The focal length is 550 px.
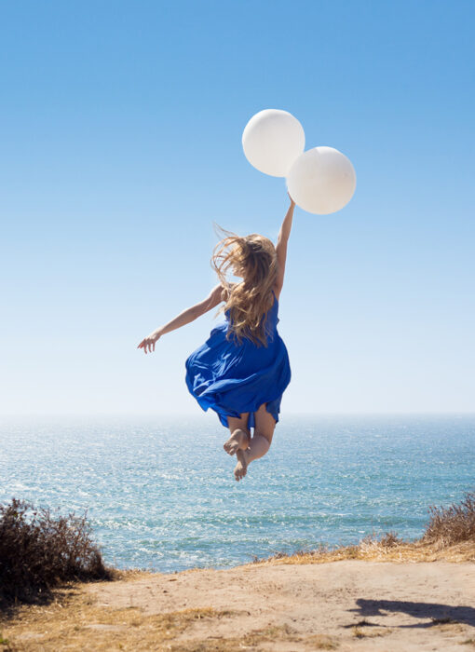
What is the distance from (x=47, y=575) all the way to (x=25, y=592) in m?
0.90

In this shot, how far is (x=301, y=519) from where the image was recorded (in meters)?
39.3

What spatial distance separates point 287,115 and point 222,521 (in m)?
37.0

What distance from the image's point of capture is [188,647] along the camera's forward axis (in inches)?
194

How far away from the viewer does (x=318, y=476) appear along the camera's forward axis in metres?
65.9

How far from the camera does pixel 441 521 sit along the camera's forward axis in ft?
38.3

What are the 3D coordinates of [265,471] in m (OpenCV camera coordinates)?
(3.69, 18.96, 71.81)

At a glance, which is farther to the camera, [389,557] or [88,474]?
[88,474]

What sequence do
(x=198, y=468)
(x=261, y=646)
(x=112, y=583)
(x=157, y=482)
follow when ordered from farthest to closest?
(x=198, y=468) → (x=157, y=482) → (x=112, y=583) → (x=261, y=646)

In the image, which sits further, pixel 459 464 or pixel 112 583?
pixel 459 464

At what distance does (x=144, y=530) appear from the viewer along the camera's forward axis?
3584 cm

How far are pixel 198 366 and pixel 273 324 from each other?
0.85 m

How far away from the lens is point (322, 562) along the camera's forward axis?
10227 mm

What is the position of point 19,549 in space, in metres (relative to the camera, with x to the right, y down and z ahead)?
(-3.32, 3.39, 8.40)

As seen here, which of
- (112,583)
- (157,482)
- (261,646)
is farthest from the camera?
(157,482)

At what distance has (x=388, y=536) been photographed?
1180 cm

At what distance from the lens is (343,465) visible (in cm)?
7694

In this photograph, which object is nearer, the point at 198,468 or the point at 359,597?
the point at 359,597

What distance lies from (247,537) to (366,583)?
26.0 meters

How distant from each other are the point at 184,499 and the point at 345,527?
1894 centimetres

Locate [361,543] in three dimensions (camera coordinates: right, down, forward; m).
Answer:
(2.69, 4.70, 11.94)

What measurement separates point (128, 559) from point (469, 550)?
20.8m

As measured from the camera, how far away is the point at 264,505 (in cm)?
4612
